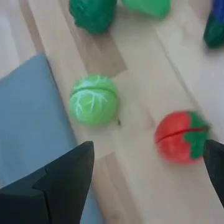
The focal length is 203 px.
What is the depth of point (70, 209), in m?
0.075
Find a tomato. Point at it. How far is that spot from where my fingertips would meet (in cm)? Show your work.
Where the fingertips would meet: pixel (149, 147), depth ≈ 10.9 cm
Tomato: pixel (180, 137), depth ≈ 15.0 cm
Ahead = object depth - fingertip depth = 15.0 - 10.9 = 4.1 cm
Right of the fingertips ≈ 2.7 cm
Down from the fingertips ≈ -0.1 cm
Distance = √(ahead² + right² + down²) = √(4.1² + 2.7² + (-0.1)²) = 4.9 cm
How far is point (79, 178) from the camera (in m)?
0.084
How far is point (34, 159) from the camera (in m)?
0.229
